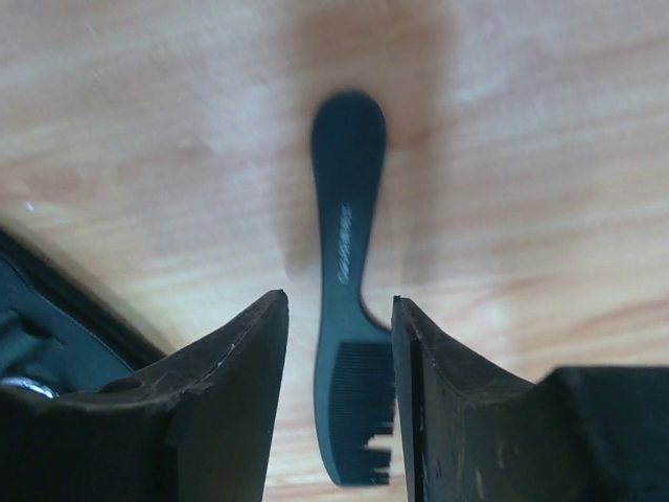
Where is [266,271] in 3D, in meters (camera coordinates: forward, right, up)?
(0.160, -0.024, -0.007)

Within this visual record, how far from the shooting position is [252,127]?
12.9cm

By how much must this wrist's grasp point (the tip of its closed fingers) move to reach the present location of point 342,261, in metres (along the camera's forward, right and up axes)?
(0.004, 0.001, 0.013)

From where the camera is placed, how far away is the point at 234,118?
12.8 centimetres

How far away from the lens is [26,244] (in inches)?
6.34

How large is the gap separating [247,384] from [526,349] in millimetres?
122

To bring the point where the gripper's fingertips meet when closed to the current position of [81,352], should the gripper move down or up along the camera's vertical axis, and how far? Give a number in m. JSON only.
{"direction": "down", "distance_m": 0.023}

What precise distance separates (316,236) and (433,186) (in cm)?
4.1

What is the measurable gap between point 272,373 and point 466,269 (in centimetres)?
7.4

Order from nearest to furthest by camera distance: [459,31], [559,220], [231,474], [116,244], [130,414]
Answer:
[130,414] < [231,474] < [459,31] < [559,220] < [116,244]

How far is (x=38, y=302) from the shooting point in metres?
0.168

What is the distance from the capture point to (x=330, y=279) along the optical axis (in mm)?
159

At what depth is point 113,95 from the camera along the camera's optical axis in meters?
0.127

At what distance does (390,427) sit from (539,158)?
14.1 centimetres

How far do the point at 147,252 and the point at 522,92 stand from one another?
0.130 m

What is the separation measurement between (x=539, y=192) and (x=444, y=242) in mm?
33

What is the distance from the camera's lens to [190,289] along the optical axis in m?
0.168

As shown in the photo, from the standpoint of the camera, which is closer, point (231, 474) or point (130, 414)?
point (130, 414)

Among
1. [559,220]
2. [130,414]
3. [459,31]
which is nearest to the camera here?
[130,414]

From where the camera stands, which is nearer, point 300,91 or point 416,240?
point 300,91

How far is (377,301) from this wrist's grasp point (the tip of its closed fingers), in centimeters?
2.0

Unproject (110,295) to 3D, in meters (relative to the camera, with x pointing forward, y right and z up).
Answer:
(0.173, -0.084, -0.017)

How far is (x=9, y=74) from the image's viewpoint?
0.126 meters

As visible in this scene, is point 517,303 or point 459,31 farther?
point 517,303

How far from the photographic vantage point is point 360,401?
0.197m

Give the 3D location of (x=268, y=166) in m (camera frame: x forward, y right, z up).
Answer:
(0.136, -0.020, 0.025)

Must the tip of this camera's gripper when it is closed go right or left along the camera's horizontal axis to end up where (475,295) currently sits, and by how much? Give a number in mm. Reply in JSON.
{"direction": "right", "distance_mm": 49}
